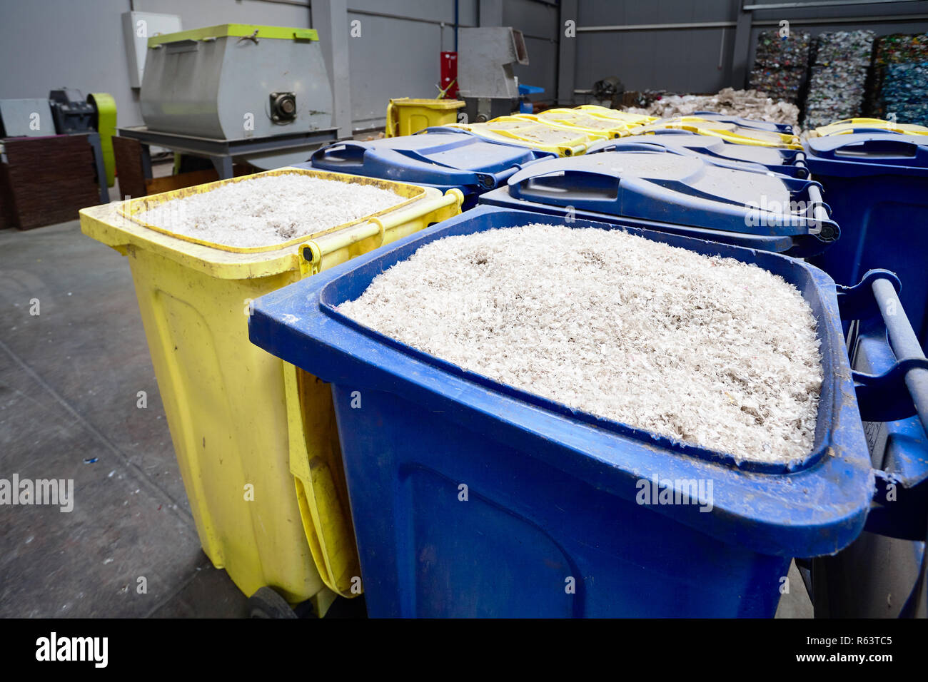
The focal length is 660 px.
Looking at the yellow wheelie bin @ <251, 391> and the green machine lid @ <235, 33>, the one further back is the green machine lid.
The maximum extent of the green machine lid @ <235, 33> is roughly 1.1 meters.
